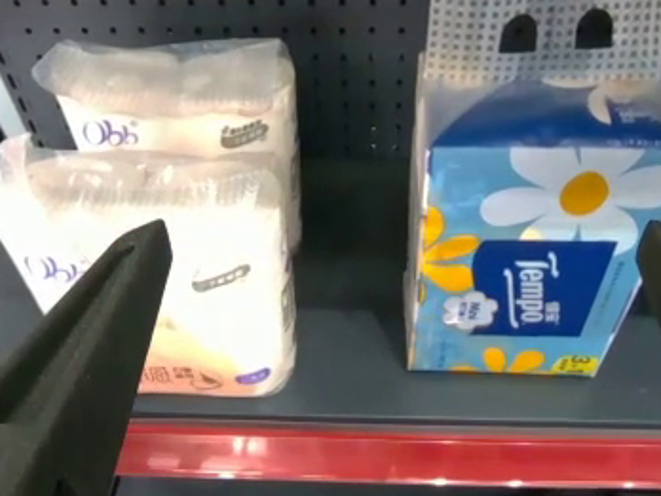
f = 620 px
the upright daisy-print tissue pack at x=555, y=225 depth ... 33.8 centimetres.
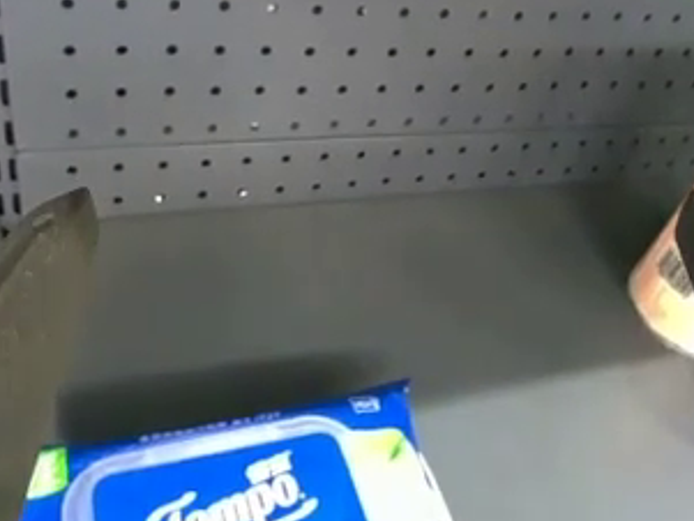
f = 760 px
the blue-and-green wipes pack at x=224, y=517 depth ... 27.7 centimetres.
